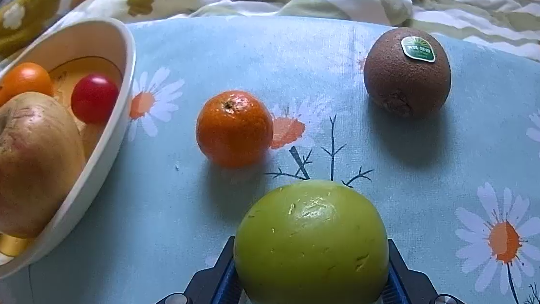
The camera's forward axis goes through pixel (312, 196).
The camera defines the axes x right, y down, z forward. What's the position of the small orange mandarin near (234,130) relative to it in meters? Answer: [-0.034, -0.016, 0.127]
Where would the green sticker be in the camera's coordinate system (x right, y down, z forward)? Give x, y, z in meters. Answer: [0.055, -0.064, 0.143]
How is the brown fuzzy kiwi positioned relative to the camera? Give its x, y, z in meters, where the axes are x right, y down, z forward. Answer: [0.047, -0.040, 0.140]
